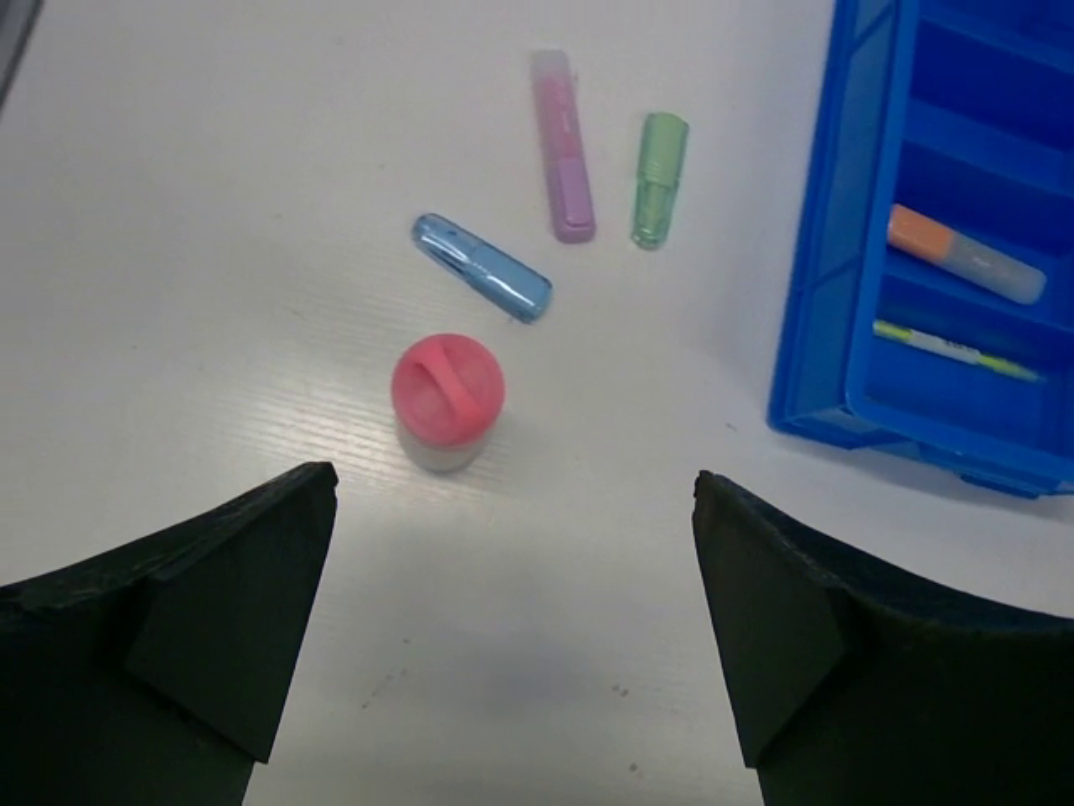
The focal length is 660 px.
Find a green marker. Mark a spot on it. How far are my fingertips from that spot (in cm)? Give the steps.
Where the fingertips would meet: pixel (510, 483), depth ≈ 14.9 cm
Green marker: pixel (665, 133), depth ≈ 39.6 cm
Ahead = object depth - fingertip depth = 39.6 - 14.9 = 24.7 cm
Right of the fingertips ≈ 8.4 cm
Down from the fingertips ≈ -18.3 cm
Total distance = √(ahead² + right² + down²) = √(24.7² + 8.4² + (-18.3)²) = 31.9 cm
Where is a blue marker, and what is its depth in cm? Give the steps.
Location: (505, 281)
Edges: (415, 221), (545, 308)
Apparent span = √((545 - 415)² + (308 - 221)²) = 156 px
Real span ≈ 8.6 cm
Distance from the camera = focal length × real span / apparent span = 660 × 8.6 / 156 = 36.4 cm
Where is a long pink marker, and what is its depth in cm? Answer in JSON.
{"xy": [554, 84], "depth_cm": 39.2}
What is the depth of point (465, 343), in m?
0.24
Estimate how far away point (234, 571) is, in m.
0.10
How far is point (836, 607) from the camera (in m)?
0.08
